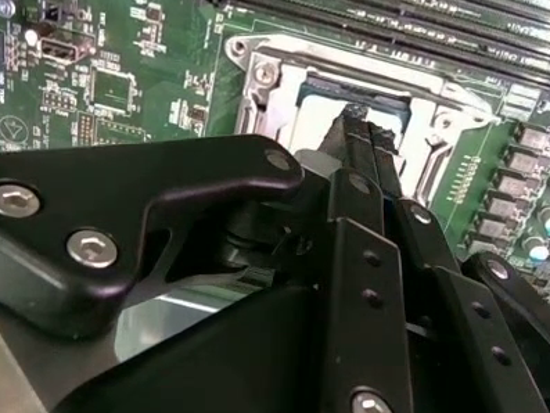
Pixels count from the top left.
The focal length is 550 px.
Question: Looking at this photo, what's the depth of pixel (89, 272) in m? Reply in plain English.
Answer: The range from the camera to pixel (89, 272) is 0.071 metres.

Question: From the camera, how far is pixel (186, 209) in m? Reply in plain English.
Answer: Relative to the camera, pixel (186, 209) sits at a depth of 0.094 metres.

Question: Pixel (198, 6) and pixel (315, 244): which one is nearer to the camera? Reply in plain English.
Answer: Of the two, pixel (198, 6) and pixel (315, 244), the one nearest the camera is pixel (315, 244).

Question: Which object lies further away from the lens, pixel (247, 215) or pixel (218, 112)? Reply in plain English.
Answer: Of pixel (247, 215) and pixel (218, 112), the more distant from the viewpoint is pixel (218, 112).

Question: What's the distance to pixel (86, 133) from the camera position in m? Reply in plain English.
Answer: Along the camera's viewing axis, pixel (86, 133) is 0.229 metres out.

